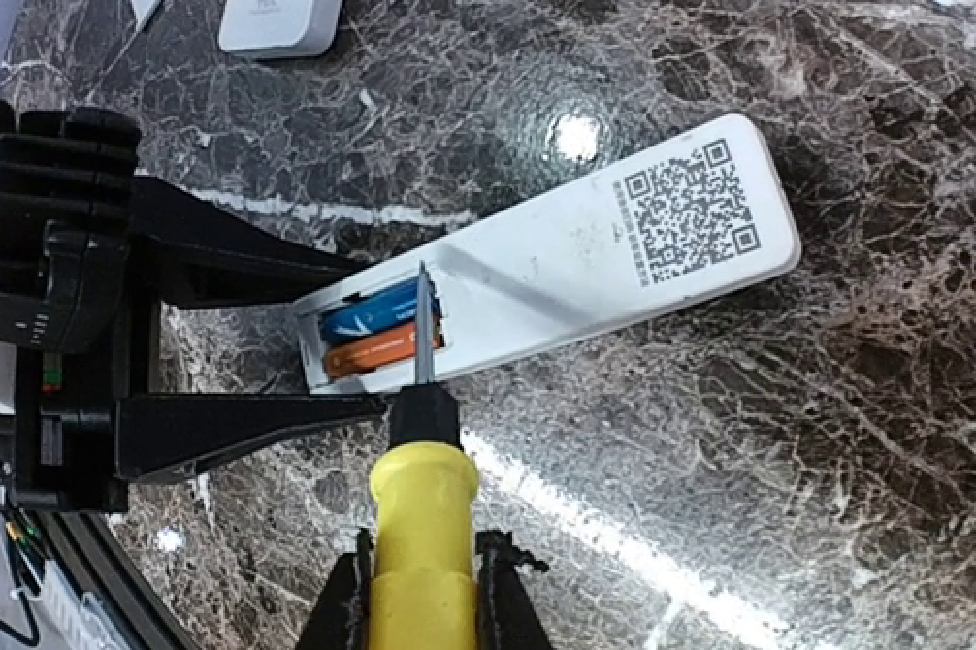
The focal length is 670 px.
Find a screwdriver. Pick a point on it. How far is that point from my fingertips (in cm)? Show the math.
Where the fingertips would meet: pixel (424, 583), depth ≈ 9.4 cm
Screwdriver: pixel (425, 486), depth ≈ 10.0 cm
Forward = object depth − fingertip depth = 10.0 − 9.4 = 0.6 cm
Right of the fingertips ≈ 0.0 cm
Down from the fingertips ≈ -1.4 cm
Distance = √(forward² + right² + down²) = √(0.6² + 0.0² + (-1.4)²) = 1.5 cm
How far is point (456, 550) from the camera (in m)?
0.089
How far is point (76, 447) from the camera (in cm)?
14.8
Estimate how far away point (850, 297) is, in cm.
13.2
